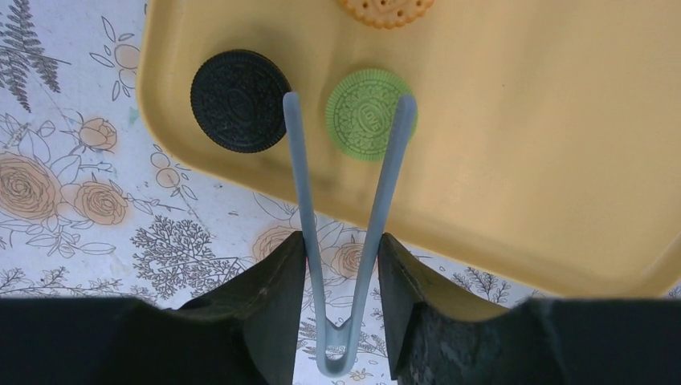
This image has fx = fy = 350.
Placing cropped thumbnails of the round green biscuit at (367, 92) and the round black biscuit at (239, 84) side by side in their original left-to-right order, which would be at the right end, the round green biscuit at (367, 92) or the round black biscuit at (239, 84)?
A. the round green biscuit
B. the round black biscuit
A. the round green biscuit
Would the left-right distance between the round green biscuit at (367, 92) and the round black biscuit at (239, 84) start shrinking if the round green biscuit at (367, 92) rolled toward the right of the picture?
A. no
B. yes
A. no
